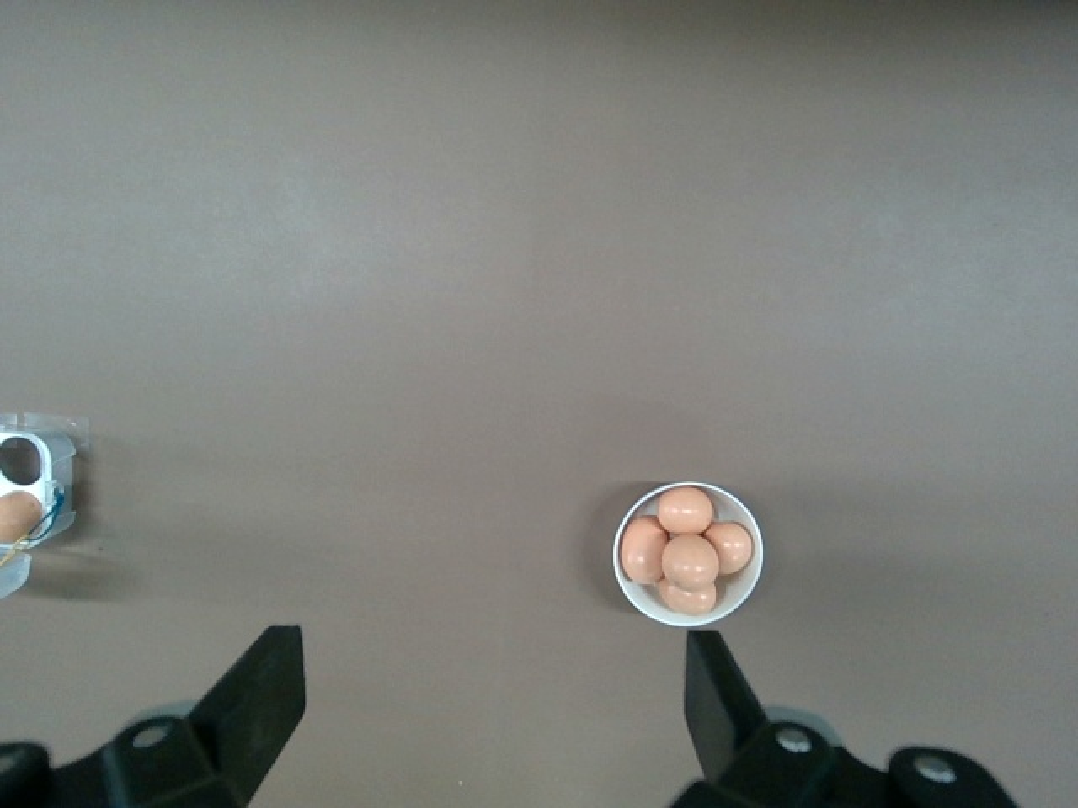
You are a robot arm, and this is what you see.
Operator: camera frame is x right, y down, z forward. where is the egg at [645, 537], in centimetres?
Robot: (8.1, 10.4, 51.5)
